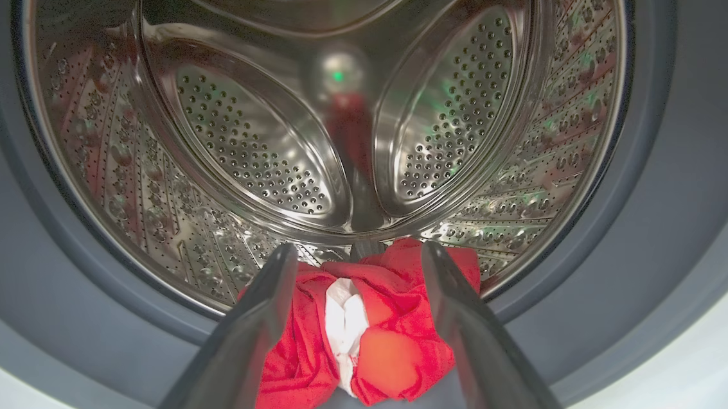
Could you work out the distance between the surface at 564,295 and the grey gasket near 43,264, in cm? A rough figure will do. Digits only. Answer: 28
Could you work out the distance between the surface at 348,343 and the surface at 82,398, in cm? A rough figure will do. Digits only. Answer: 15
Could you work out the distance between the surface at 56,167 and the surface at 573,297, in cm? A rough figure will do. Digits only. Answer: 31
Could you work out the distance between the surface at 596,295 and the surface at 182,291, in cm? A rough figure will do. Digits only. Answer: 27
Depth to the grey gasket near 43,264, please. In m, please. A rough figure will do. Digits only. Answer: 0.16
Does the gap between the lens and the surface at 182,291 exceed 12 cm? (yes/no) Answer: Yes
